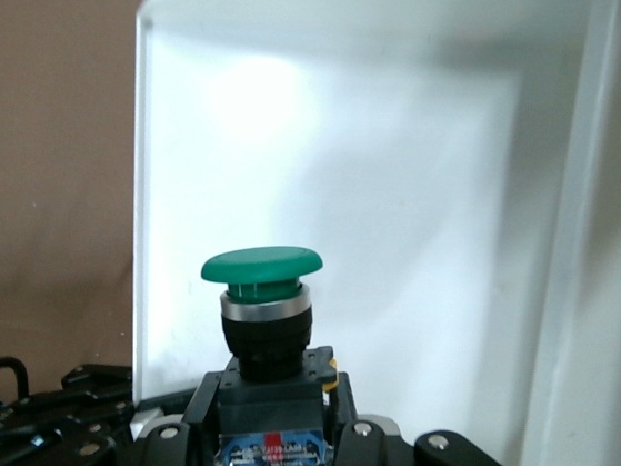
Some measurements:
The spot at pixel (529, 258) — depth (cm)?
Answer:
about 23 cm
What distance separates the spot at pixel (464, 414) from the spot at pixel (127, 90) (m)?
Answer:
about 0.29 m
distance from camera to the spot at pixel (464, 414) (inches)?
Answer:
about 9 in
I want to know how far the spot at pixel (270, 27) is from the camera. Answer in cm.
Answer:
about 21 cm
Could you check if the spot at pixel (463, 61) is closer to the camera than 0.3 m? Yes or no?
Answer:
yes
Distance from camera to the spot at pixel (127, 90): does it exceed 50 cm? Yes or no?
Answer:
no
